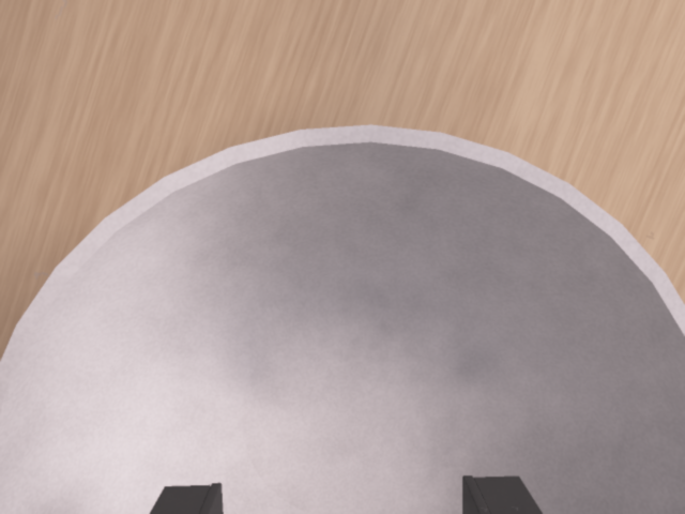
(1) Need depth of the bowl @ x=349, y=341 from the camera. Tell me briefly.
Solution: Estimated at 14.4 cm.
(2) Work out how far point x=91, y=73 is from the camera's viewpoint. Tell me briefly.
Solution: Estimated at 13.7 cm.
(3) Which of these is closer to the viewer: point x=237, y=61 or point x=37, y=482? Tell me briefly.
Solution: Looks like point x=37, y=482.
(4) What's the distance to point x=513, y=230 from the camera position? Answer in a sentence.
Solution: It's roughly 11.6 cm from the lens.
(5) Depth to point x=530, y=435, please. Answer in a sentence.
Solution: Its depth is about 14.1 cm.
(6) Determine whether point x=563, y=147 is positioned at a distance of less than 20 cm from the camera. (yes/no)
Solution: yes
